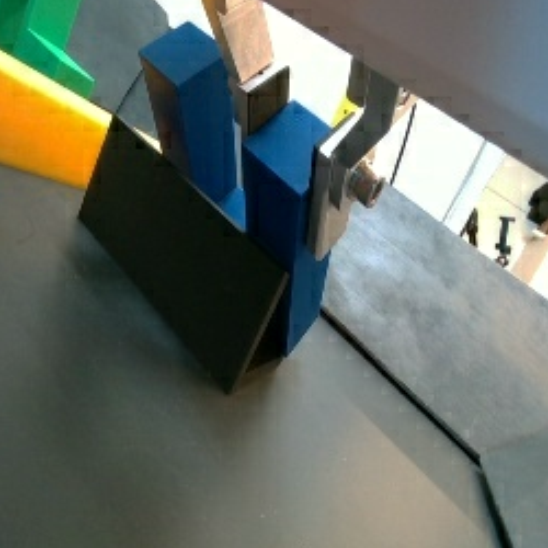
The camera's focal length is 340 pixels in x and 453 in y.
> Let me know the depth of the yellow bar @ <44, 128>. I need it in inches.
7.5 in.
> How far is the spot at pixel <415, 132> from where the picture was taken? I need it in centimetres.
55.0 cm.
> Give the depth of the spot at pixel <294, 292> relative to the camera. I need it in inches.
6.2 in.
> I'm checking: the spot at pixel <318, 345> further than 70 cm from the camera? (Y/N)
N.
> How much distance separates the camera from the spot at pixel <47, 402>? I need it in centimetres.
9.3 cm.
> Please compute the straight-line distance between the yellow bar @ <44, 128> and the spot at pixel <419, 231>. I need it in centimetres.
40.5 cm.
